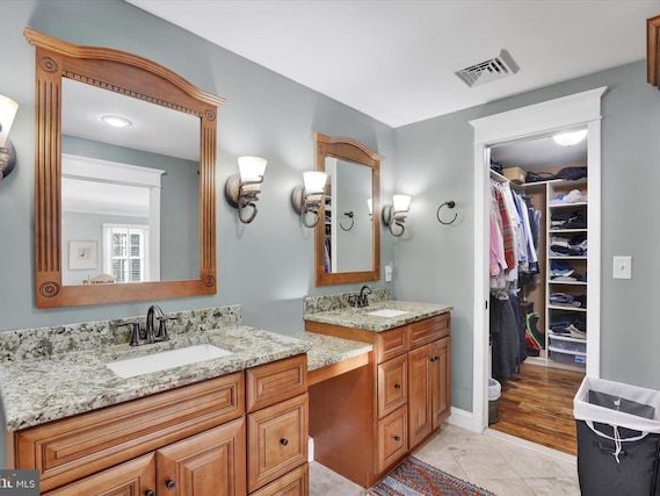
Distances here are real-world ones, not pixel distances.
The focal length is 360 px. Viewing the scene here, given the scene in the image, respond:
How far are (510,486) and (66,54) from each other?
3.04m

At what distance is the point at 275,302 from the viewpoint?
2168 millimetres

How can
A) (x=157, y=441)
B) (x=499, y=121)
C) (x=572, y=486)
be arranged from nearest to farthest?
(x=157, y=441) → (x=572, y=486) → (x=499, y=121)

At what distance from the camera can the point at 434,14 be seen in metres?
1.69

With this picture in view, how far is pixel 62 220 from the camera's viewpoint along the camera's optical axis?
141cm

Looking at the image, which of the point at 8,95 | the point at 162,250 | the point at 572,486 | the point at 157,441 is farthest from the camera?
the point at 572,486

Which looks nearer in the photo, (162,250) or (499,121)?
(162,250)

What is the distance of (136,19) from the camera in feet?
5.34

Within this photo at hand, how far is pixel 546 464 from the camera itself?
2256 mm

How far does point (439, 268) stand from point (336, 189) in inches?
42.0

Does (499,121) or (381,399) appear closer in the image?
(381,399)

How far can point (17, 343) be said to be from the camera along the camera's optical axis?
51.3 inches

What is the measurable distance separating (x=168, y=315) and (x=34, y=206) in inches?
26.4

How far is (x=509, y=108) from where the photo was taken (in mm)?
2551

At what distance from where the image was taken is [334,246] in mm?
2555

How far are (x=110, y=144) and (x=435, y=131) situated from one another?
232 centimetres

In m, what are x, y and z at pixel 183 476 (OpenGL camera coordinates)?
(-0.48, -0.75, -1.18)

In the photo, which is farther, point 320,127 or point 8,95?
point 320,127

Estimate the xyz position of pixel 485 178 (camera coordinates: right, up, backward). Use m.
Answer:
(1.17, 0.52, -2.69)

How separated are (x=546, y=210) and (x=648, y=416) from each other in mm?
2741

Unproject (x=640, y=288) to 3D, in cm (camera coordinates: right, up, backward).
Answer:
(178, -23, -205)

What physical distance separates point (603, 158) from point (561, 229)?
6.89 feet

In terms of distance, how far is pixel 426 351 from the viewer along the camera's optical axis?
93.9 inches
